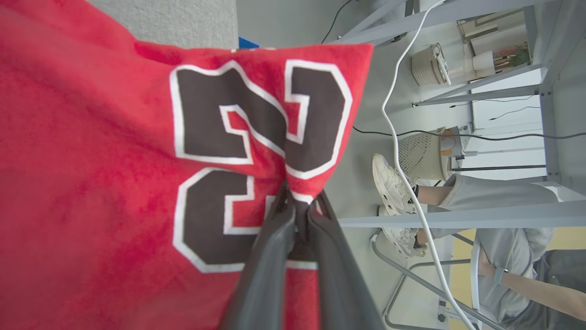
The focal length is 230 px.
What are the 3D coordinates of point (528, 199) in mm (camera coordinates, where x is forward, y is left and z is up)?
(611, -672, -101)

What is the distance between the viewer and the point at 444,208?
735 mm

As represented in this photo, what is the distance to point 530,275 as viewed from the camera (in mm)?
588

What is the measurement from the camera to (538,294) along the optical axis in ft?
1.753

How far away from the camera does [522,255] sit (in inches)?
23.20

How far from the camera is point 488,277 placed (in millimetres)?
636

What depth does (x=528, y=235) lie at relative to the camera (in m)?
0.594

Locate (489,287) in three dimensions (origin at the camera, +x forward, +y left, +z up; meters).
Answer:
(0.641, -0.586, -0.368)

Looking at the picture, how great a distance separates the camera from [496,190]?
0.662 m

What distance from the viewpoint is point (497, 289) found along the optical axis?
2.056 feet
